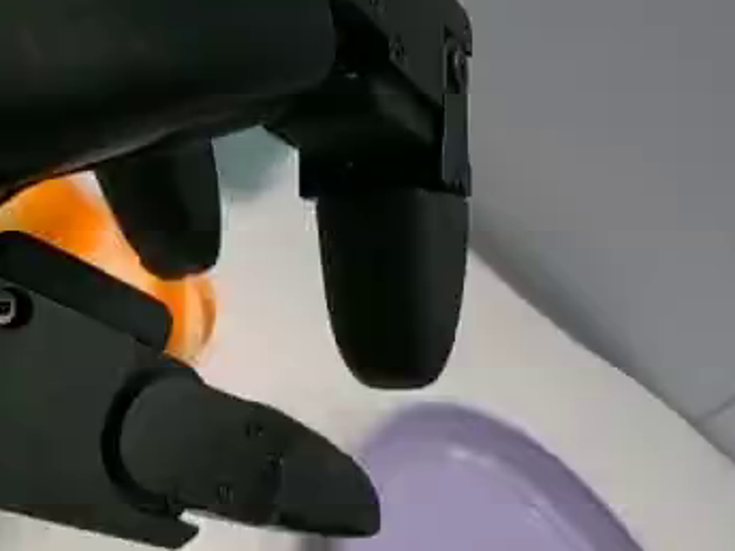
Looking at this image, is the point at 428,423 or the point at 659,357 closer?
the point at 428,423

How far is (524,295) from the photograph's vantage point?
0.601 metres

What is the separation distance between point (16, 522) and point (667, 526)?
1.184 ft

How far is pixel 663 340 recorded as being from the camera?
1.950 feet

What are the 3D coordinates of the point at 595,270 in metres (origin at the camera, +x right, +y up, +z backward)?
(0.156, 0.003, -0.583)

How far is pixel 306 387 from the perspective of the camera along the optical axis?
0.331 m

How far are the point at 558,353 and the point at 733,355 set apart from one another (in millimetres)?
158

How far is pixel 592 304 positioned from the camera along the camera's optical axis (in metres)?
0.594

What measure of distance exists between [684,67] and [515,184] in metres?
0.126

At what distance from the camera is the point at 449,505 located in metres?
0.333

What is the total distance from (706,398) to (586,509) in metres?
0.267

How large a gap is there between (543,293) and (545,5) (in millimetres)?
195

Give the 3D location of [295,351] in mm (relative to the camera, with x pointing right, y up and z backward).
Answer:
(-29, -31, -340)

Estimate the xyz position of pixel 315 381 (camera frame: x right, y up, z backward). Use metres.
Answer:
(-0.021, -0.043, -0.336)

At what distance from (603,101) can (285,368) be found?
1.014ft

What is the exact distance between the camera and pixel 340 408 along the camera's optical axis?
1.102ft

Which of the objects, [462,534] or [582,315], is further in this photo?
[582,315]

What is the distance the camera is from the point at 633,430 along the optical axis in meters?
0.510

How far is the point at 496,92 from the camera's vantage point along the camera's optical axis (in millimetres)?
547

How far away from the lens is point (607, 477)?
0.449m
